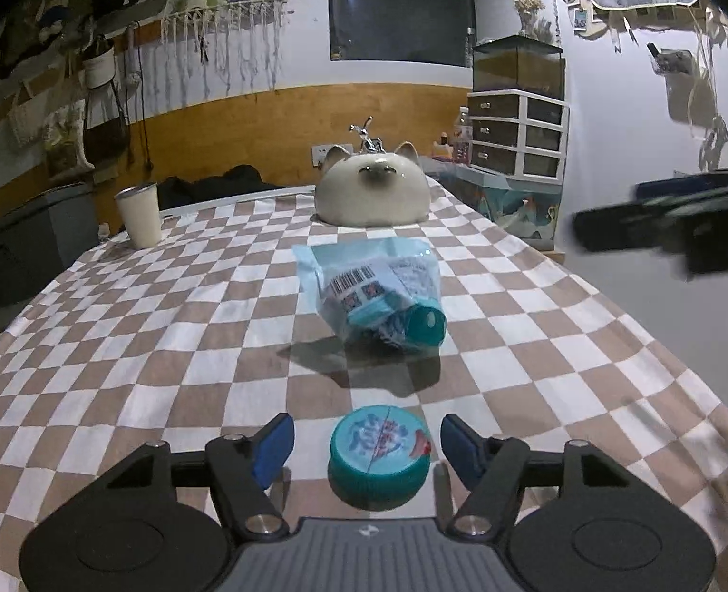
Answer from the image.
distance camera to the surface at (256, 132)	1300 mm.
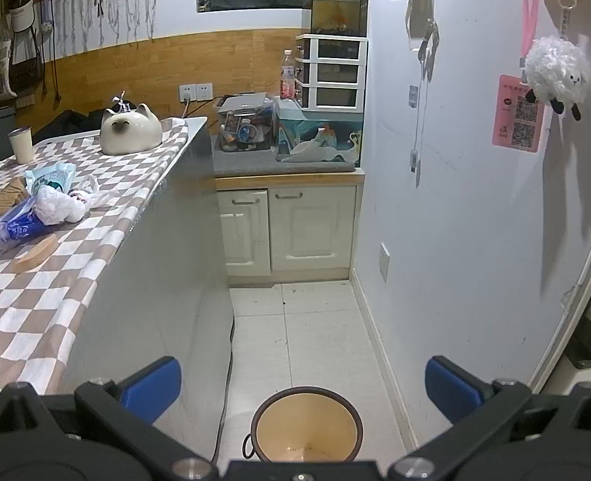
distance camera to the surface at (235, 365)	1254 mm.
